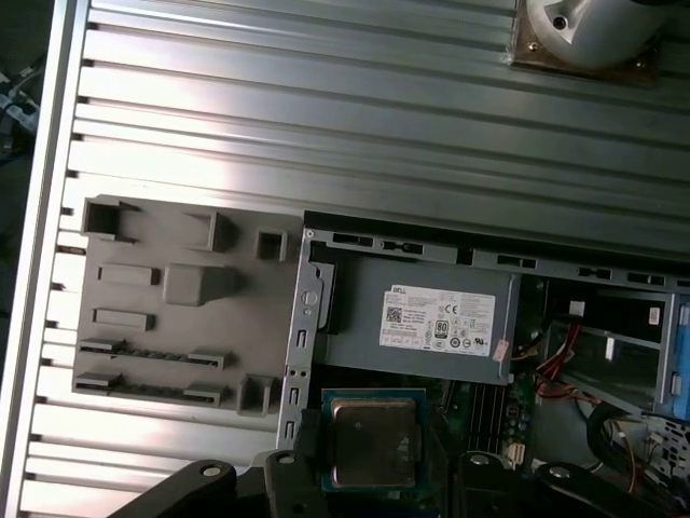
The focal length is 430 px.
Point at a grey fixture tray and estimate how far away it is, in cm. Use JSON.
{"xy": [183, 302], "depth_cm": 30.5}
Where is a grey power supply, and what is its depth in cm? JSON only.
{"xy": [437, 325], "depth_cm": 29.6}
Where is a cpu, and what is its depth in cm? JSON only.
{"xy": [371, 439], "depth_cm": 15.1}
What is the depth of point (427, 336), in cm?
29.5
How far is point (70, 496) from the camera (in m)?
0.45
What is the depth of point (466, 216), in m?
0.46
